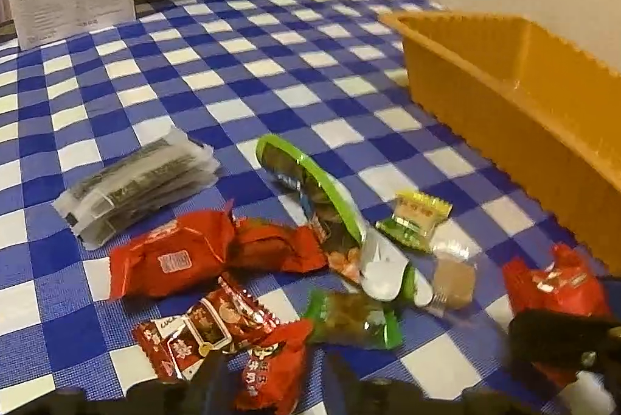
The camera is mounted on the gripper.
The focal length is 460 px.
What width must the gripper clear to close on the small red sachet at (272, 375)? The small red sachet at (272, 375): about 22 mm.
The small red sachet at (272, 375) — depth? 165 mm.
